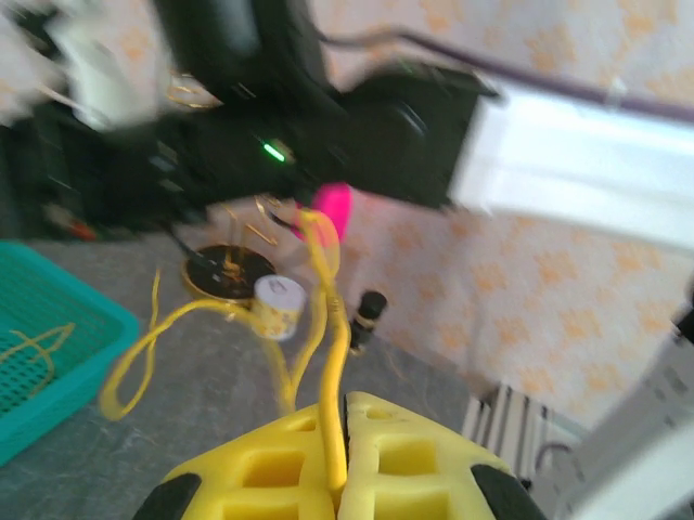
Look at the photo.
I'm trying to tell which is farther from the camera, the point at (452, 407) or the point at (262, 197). point at (452, 407)
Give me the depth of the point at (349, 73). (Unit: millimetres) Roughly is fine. 617
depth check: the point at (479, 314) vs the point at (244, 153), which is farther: point at (479, 314)
